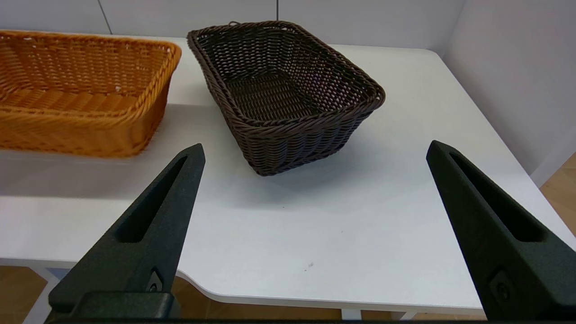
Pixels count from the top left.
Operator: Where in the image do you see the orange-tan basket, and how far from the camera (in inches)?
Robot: <81, 90>, 20.0 inches
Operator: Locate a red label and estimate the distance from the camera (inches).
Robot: No red label in view
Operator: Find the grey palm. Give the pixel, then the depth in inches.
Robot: Can't see any grey palm
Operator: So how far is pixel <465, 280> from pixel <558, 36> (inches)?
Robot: 14.8
